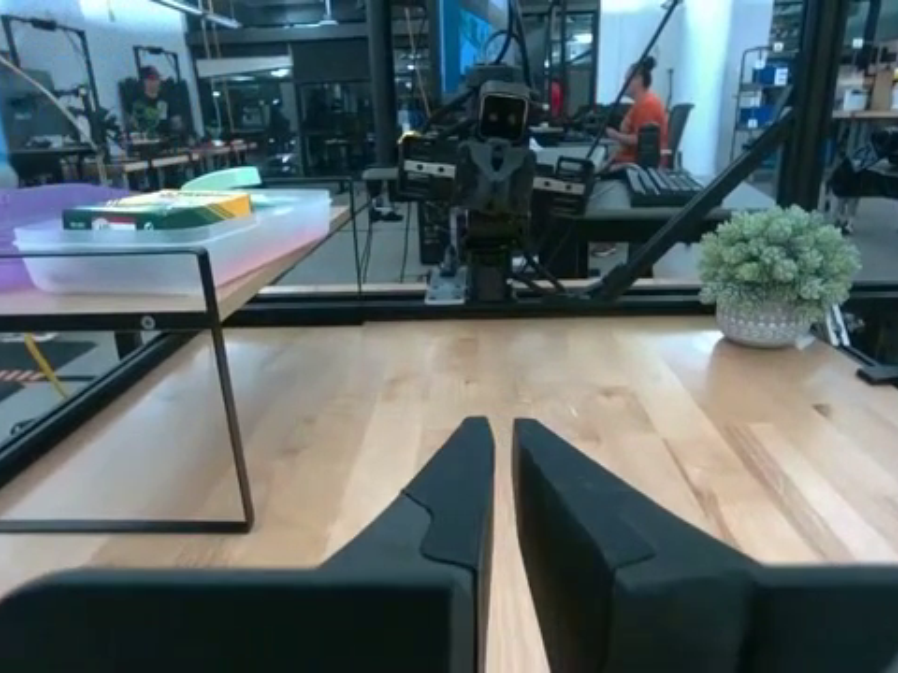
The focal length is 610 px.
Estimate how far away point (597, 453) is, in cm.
43.5
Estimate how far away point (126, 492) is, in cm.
40.9
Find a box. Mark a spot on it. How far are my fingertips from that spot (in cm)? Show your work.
Where the fingertips would meet: at (504, 447), depth ≈ 11.0 cm
Box: at (171, 208), depth ≈ 37.7 cm
Forward = object depth - fingertip depth = 37.7 - 11.0 = 26.7 cm
Right of the fingertips ≈ -18.3 cm
Down from the fingertips ≈ -10.3 cm
Total distance = sqrt(forward^2 + right^2 + down^2) = sqrt(26.7^2 + (-18.3)^2 + (-10.3)^2) = 34.0 cm
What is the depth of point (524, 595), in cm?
31.0
